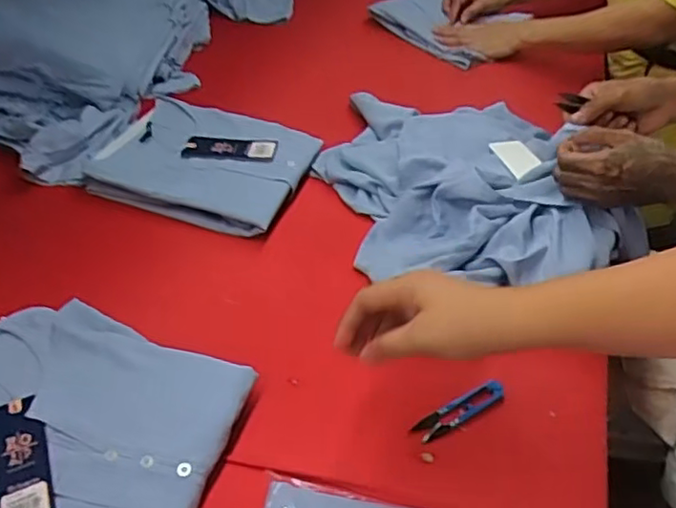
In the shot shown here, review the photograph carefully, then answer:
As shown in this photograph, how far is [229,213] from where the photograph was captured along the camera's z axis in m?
0.772

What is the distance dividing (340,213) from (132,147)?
0.958 feet

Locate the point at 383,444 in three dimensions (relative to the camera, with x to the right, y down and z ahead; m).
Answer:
(0.041, 0.173, 0.585)

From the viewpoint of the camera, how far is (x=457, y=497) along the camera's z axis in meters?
0.544

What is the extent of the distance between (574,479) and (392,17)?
2.977ft

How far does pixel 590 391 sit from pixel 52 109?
81.9cm

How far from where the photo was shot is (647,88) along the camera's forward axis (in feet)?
2.354

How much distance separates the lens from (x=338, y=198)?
33.03 inches

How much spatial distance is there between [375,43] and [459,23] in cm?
15.9

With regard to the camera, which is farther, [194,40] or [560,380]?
[194,40]

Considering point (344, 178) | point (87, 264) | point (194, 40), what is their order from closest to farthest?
point (87, 264), point (344, 178), point (194, 40)

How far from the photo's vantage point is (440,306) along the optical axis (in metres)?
0.482

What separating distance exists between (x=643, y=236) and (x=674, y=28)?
43.4cm

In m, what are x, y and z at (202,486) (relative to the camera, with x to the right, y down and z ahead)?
(-0.110, 0.190, 0.527)

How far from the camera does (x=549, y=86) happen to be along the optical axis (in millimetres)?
1189

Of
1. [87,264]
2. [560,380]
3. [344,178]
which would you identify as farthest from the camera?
[344,178]

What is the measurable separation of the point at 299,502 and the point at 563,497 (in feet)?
0.733

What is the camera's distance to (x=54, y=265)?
75.8cm

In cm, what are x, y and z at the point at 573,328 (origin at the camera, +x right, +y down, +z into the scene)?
(16.7, 5.3, 45.8)

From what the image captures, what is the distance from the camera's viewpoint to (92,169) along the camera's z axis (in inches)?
31.71

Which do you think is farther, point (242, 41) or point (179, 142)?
point (242, 41)

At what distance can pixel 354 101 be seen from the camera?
100.0 cm

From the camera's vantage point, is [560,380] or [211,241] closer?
[560,380]
